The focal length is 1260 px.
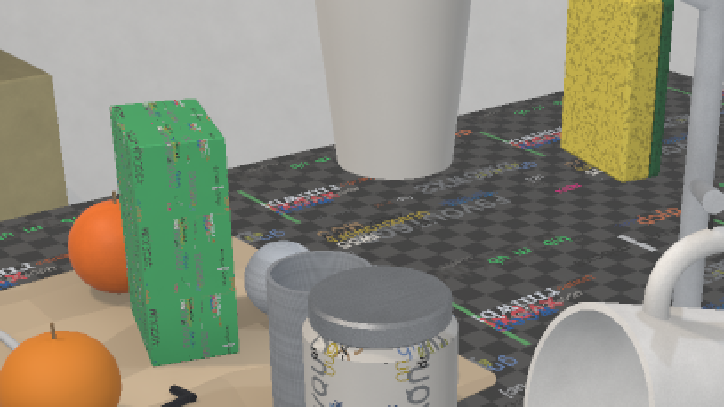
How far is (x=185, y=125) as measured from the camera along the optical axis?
2.831 feet

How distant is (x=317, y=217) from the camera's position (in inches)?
44.66

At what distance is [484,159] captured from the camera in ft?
4.193

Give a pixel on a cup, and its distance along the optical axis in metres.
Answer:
(394, 32), 0.498 metres

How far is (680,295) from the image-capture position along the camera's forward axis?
2.005ft

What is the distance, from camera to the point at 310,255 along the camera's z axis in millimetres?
811

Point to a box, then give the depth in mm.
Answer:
(176,230), 849 mm

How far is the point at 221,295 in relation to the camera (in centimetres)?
87.5

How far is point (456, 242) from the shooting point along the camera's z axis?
1076mm

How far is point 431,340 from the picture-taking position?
67.2 centimetres
